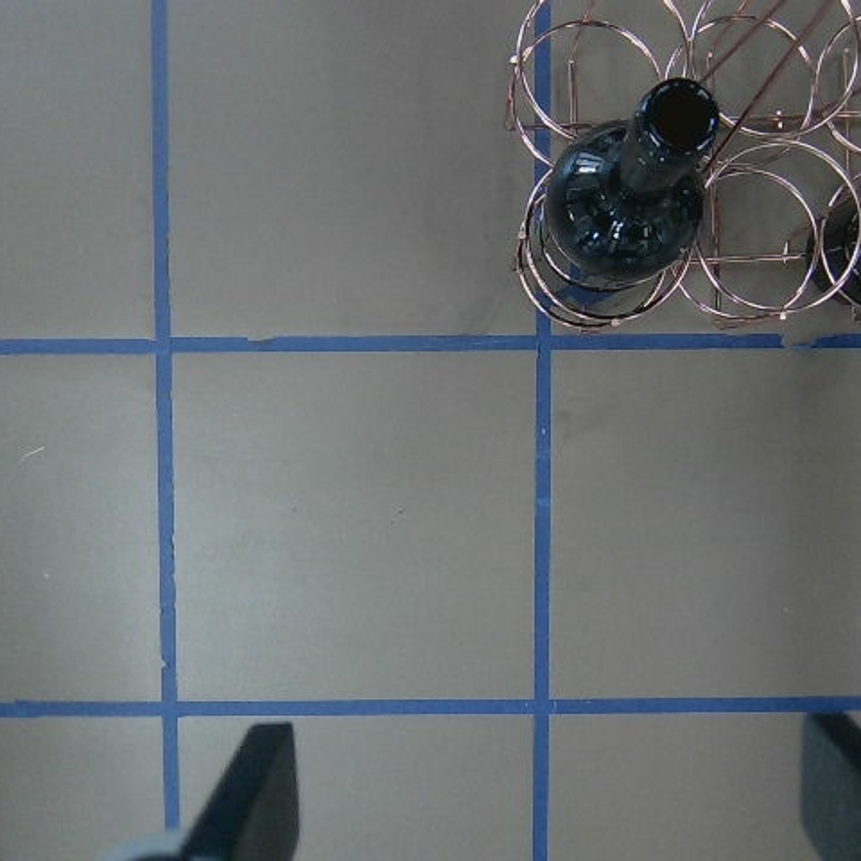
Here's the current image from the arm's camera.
What is the Euclidean distance from the gripper fingertips to the bottle at column 626, row 189?
(1) 501 mm (2) 242 mm

(2) 242 mm

